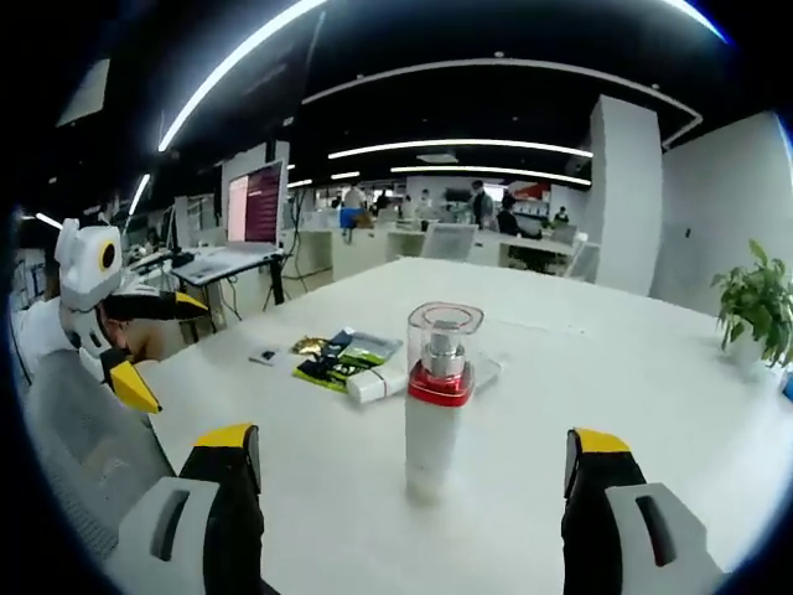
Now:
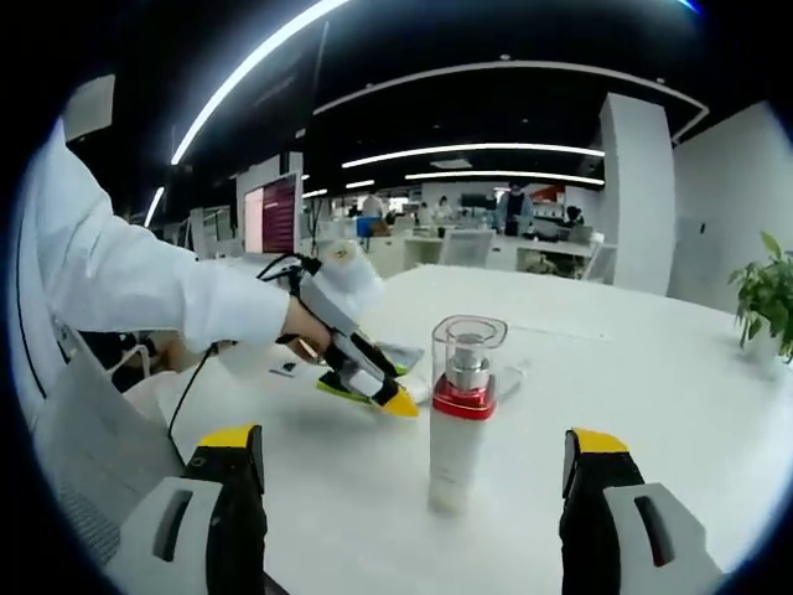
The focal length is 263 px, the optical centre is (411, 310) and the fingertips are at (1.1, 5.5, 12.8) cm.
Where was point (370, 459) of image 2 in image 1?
[348, 449]
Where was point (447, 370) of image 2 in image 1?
[423, 356]
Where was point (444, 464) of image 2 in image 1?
[419, 452]
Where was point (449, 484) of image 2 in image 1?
[424, 472]
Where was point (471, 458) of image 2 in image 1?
[446, 445]
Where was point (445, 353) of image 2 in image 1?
[421, 339]
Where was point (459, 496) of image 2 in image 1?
[435, 485]
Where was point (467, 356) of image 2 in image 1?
[443, 342]
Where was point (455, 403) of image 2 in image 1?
[430, 389]
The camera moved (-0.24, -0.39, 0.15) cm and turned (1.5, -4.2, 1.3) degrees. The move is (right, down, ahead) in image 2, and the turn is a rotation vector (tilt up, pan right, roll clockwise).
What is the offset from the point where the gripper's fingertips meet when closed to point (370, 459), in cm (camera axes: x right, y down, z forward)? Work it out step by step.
Match in image 1: (348, 449)
Lens distortion: too large to triangulate
Depth ≈ 23.9 cm
Right of the camera ≈ -4.3 cm
Down from the camera ≈ 15.6 cm
Offset = (right, down, depth) - fingertips = (-4.3, 15.6, 23.9) - (1.1, 5.5, 12.8) = (-5.4, 10.1, 11.1) cm
Is that point where the fingertips would close? no
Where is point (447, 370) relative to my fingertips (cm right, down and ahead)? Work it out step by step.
Match in image 1: (423, 356)
Lens distortion: small
Without the rotation = (423, 356) rotated by (-1.5, 4.2, -1.3) degrees = (444, 363)
Parallax in y = 363 - 370 = -7 px, too small to triangulate
Depth ≈ 14.5 cm
Right of the camera = (x - centre x) · depth / focal length = (447 - 411) · 14.5 / 263 = 2.0 cm
Down from the camera = (y - centre y) · depth / focal length = (370 - 310) · 14.5 / 263 = 3.3 cm
Offset = (right, down, depth) - fingertips = (2.0, 3.3, 14.5) - (1.1, 5.5, 12.8) = (0.9, -2.2, 1.7) cm
Is that point where the fingertips would close? no
